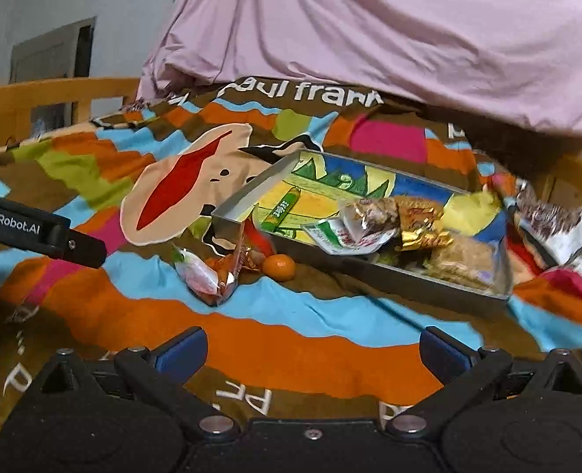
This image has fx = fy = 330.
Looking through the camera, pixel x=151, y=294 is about 27.9 cm away.
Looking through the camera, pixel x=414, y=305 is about 30.2 cm away.
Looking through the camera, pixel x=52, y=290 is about 20.9 cm away.
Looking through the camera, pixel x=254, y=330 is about 25.3 cm away.
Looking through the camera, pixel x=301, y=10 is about 76.8 cm away.
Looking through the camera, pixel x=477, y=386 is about 6.3 cm away.
